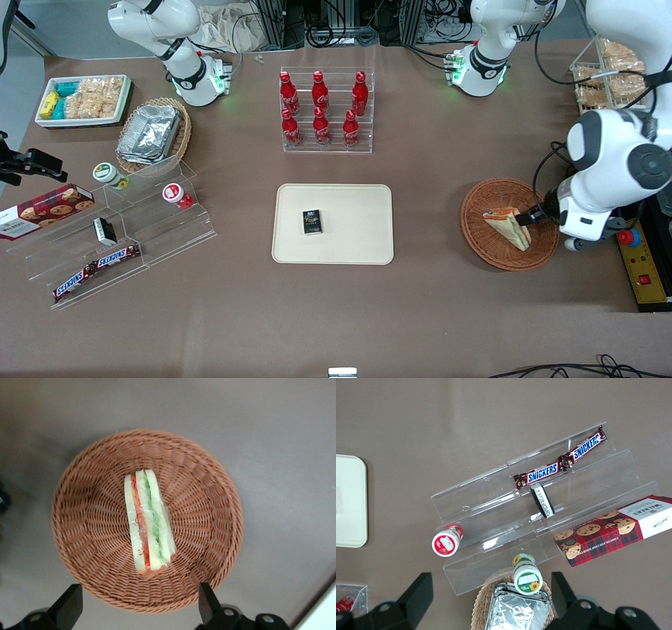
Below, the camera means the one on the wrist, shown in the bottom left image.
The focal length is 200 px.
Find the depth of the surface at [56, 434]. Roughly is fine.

0.34 m

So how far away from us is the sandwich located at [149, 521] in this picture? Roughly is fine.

0.26 m

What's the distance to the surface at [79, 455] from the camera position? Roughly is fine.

0.29 m

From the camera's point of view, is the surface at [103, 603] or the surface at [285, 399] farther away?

the surface at [103, 603]

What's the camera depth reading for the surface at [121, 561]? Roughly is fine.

0.37 m

